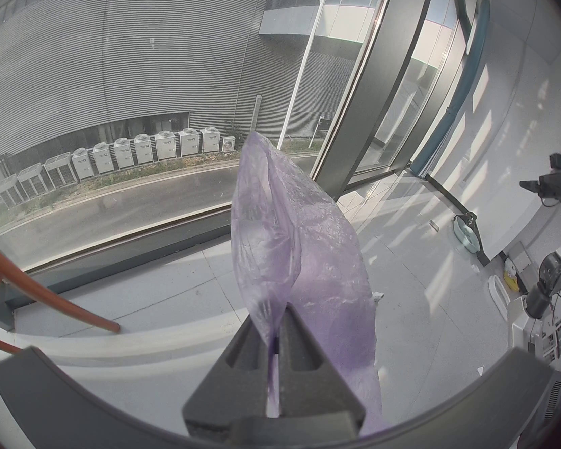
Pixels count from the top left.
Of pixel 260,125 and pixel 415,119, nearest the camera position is pixel 260,125.
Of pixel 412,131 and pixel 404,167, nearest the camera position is pixel 412,131.
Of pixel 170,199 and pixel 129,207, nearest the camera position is pixel 129,207.
